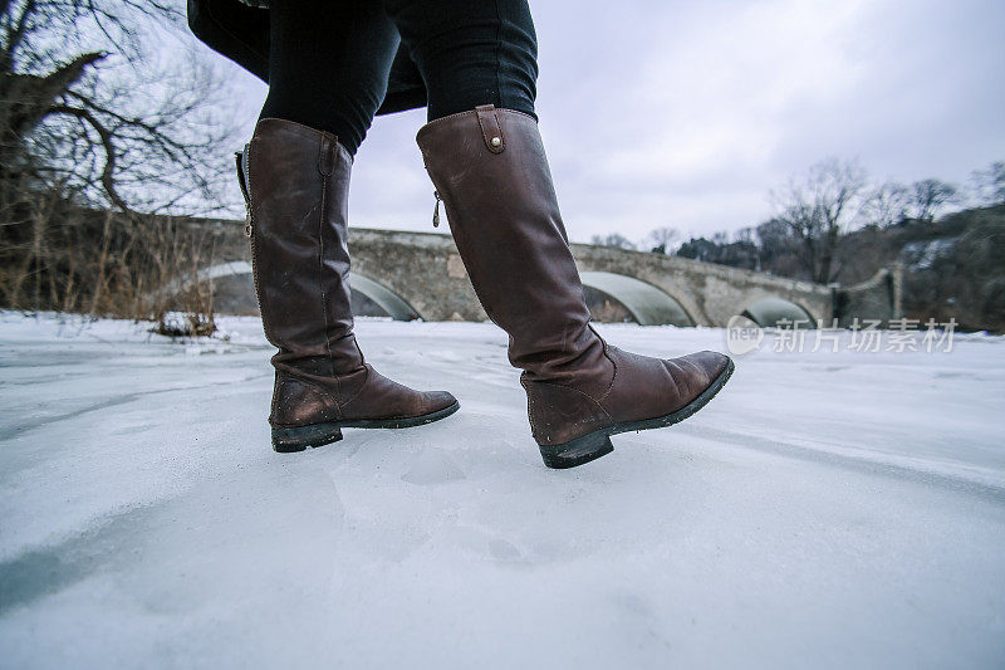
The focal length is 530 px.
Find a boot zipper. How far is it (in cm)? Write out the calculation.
Pixel: (251, 231)
Edges: (244, 148), (271, 342)
Size in the image = √((271 - 244)² + (342 - 148)²) = 196 px
True size ≈ 27.5 cm
Distance from the camera = focal length · true size / size in the image = 530 · 27.5 / 196 = 74.4 cm
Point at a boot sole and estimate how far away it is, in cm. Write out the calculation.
Pixel: (602, 435)
Edges: (544, 463), (733, 370)
Size in the image = √((733 - 544)² + (463 - 370)²) = 211 px
True size ≈ 25.5 cm
Distance from the camera = focal length · true size / size in the image = 530 · 25.5 / 211 = 64.1 cm
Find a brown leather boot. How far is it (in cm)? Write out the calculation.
Pixel: (548, 292)
Edges: (445, 118), (628, 430)
Size in the image = √((628 - 445)² + (430 - 118)²) = 362 px
True size ≈ 44.6 cm
Distance from the camera = focal length · true size / size in the image = 530 · 44.6 / 362 = 65.3 cm
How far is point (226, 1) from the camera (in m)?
0.812
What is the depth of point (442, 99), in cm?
65.2
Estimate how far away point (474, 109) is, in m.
0.638
